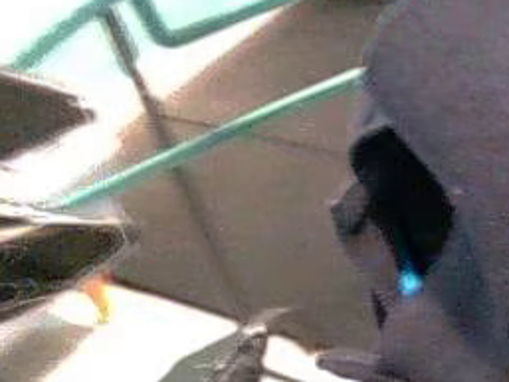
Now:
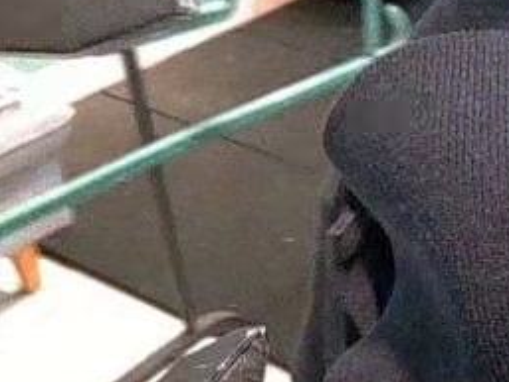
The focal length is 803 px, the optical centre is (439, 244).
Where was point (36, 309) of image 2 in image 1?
[108, 338]
